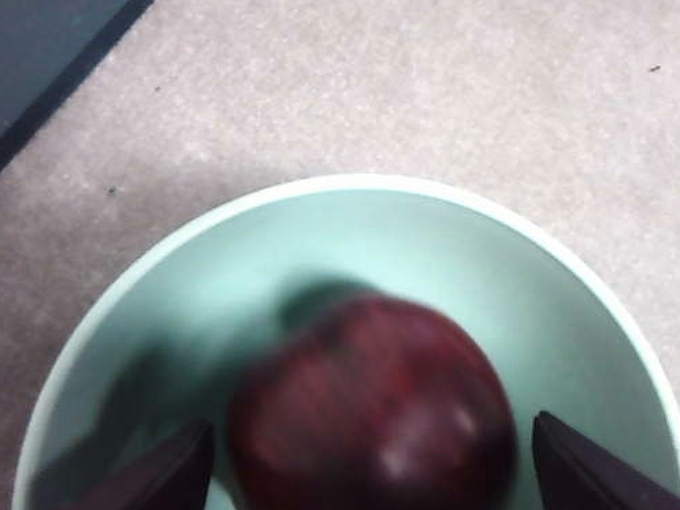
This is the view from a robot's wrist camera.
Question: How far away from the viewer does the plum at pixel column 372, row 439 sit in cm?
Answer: 10.1 cm.

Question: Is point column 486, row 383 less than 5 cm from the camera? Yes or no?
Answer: No.

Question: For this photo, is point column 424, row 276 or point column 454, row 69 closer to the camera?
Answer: Point column 424, row 276.

